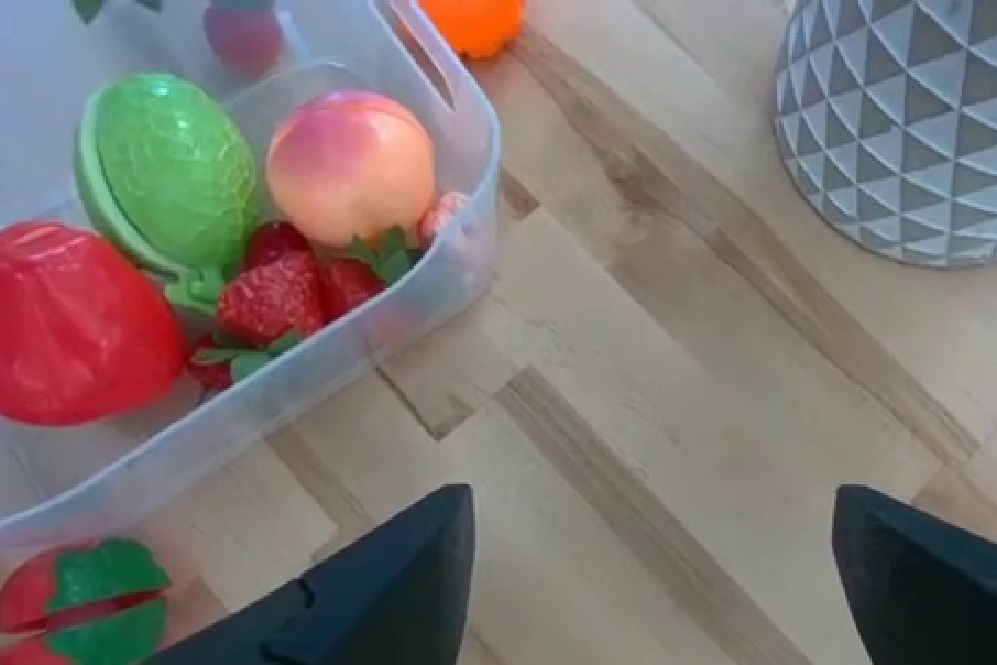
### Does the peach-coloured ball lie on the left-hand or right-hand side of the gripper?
Left.

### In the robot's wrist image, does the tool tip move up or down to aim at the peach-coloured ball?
Up.

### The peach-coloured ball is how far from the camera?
8.8 in.

